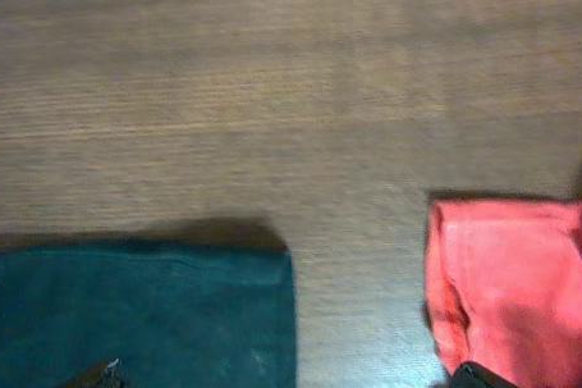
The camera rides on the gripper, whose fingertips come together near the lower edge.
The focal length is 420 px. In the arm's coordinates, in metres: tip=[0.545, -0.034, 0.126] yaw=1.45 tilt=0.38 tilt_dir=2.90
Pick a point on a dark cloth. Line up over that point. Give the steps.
Dark cloth: at (3, 322)
Where the gripper would land: (277, 284)
Gap right in the picture ≈ -0.145 m
Gap up in the picture ≈ -0.022 m
Picture right, in the arm's axes = (cos(yaw), sin(yaw)) = (cos(1.45), sin(1.45)) = (0.121, 0.993)
Picture up, in the arm's axes = (-sin(yaw), cos(yaw)) = (-0.993, 0.121)
Move = gap right × picture right + gap up × picture up = -0.145 × (0.121, 0.993) + (-0.022) × (-0.993, 0.121) = (0.004, -0.147) m
Target = tip + move = (0.545, -0.034) + (0.004, -0.147) = (0.549, -0.181) m
Length of the move = √(0.004² + (-0.147)²) = 0.147 m
Lined up to begin with (within 0.02 m)? 0.147 ≥ 0.02, so no
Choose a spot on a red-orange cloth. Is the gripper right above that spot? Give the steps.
Red-orange cloth: at (563, 286)
Where the gripper would land: (277, 284)
Gap right in the picture ≈ 0.155 m
Gap up in the picture ≈ -0.002 m
Picture right, in the arm's axes = (cos(yaw), sin(yaw)) = (cos(1.45), sin(1.45)) = (0.121, 0.993)
Picture up, in the arm's axes = (-sin(yaw), cos(yaw)) = (-0.993, 0.121)
Move = gap right × picture right + gap up × picture up = 0.155 × (0.121, 0.993) + (-0.002) × (-0.993, 0.121) = (0.021, 0.154) m
Target = tip + move = (0.545, -0.034) + (0.021, 0.154) = (0.566, 0.120) m
Length of the move = √(0.021² + 0.154²) = 0.155 m
Lined up (within 0.02 m)? 0.155 ≥ 0.02, so no
